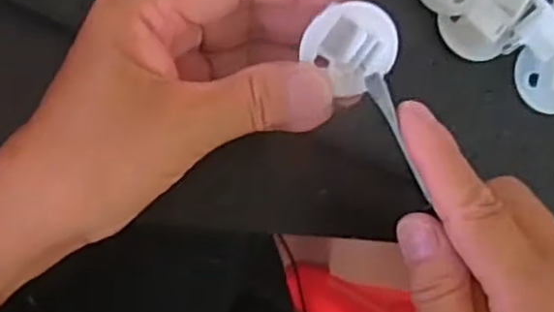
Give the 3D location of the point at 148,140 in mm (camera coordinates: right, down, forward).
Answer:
(-42, -5, 233)

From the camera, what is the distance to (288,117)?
0.254 metres

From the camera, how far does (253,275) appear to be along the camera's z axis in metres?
0.492

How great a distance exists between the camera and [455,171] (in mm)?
247

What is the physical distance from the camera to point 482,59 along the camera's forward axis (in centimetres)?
31.5

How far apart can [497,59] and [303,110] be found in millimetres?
108

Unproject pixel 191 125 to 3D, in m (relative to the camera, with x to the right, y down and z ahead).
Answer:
(-0.029, -0.010, 0.237)

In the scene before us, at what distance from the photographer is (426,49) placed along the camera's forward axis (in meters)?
0.314

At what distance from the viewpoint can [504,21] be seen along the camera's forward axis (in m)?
0.305

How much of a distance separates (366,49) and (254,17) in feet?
0.139

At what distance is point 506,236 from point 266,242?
0.271 metres

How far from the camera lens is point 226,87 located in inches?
9.55

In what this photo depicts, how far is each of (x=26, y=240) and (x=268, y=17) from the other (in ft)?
0.385

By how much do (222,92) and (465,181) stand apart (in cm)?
8.7

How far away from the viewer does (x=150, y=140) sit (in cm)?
23.4

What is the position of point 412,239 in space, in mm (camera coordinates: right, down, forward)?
(47, 30, 258)

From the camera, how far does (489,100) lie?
32.1 cm

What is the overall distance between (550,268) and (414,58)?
11.3 cm
